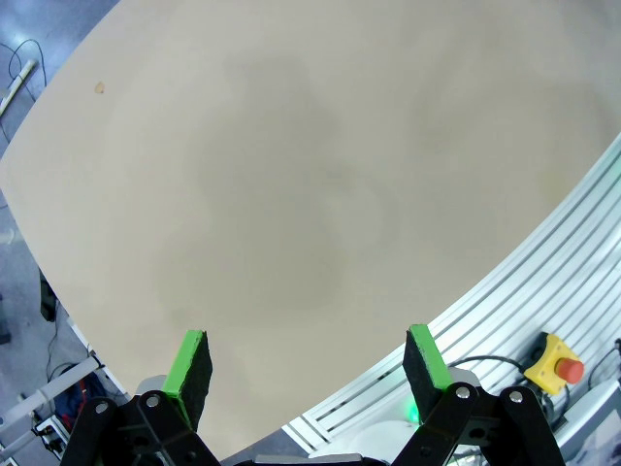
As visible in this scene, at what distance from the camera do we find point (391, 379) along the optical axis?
51.9cm

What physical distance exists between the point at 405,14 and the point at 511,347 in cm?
51.6

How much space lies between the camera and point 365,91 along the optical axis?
355 millimetres

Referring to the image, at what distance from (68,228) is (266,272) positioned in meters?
0.290

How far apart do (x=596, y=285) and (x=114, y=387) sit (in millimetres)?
1797

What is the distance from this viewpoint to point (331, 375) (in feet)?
1.268

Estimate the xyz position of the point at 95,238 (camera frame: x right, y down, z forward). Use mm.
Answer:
(-280, 0, 402)

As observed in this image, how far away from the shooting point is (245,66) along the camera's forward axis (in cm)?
36.5

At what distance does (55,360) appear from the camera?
1414 millimetres

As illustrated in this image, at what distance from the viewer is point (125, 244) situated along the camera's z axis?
398 millimetres

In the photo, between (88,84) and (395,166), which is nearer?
(395,166)

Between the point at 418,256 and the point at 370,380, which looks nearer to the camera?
the point at 418,256

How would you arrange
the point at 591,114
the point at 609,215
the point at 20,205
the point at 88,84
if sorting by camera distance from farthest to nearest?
the point at 609,215, the point at 20,205, the point at 88,84, the point at 591,114

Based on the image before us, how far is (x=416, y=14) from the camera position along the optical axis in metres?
0.340

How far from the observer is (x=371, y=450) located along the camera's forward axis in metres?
0.480

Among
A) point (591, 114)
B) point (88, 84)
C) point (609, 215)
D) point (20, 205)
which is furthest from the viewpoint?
point (609, 215)

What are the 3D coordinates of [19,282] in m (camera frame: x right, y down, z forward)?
(-1.523, 0.235, 1.395)

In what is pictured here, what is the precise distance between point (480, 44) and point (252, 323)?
42.3 cm

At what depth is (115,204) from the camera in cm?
39.5

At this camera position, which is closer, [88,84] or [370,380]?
[88,84]

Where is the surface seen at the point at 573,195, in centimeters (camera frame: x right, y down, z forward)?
(43.5, -7.0, 46.2)

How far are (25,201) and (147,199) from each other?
242 mm
